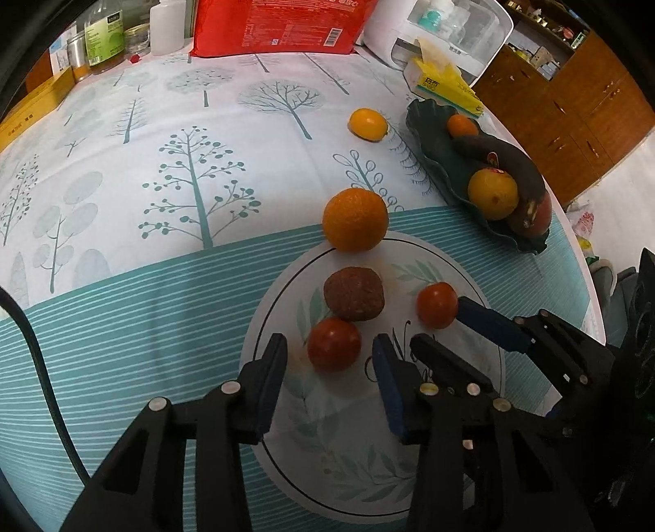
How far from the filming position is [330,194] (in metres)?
0.176

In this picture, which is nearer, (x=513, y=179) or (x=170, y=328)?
(x=170, y=328)

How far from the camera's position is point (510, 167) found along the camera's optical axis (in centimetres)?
18.1

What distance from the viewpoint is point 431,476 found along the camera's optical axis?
0.041 meters

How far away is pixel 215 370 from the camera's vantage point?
115 millimetres

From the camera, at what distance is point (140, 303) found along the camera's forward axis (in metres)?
0.114

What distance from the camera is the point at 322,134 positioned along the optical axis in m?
0.202

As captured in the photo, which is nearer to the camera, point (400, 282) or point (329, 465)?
point (329, 465)

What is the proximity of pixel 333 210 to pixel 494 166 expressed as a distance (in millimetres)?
204

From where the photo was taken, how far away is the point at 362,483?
0.110 metres

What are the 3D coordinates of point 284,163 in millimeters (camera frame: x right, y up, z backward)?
(-31, 87, -177)

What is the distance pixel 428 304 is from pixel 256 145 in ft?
0.570

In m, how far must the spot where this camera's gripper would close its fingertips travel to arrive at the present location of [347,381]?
0.026

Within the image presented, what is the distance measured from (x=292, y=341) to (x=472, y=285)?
0.499 feet

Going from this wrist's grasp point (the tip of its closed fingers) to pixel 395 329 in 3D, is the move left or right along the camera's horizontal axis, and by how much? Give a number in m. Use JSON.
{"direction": "right", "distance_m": 0.044}

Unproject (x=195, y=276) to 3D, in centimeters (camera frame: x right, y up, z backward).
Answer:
(-7.4, 0.1, -12.9)

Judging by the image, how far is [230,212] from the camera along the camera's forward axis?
5.90 inches

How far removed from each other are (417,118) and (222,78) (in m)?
0.233

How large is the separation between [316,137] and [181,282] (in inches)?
6.44

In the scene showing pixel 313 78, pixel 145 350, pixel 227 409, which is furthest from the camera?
pixel 313 78

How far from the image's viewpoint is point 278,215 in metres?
0.158

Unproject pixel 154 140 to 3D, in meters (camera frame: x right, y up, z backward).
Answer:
(-0.146, 0.118, -0.154)

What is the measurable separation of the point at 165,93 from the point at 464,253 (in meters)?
0.352

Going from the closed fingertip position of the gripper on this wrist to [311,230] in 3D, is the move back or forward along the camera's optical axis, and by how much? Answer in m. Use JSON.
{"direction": "forward", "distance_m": 0.030}

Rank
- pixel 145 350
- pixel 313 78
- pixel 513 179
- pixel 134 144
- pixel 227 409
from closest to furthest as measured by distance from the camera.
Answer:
1. pixel 227 409
2. pixel 145 350
3. pixel 134 144
4. pixel 513 179
5. pixel 313 78

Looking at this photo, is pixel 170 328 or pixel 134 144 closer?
pixel 170 328

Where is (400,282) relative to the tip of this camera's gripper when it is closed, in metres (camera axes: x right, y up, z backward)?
(0.051, 0.031, -0.034)
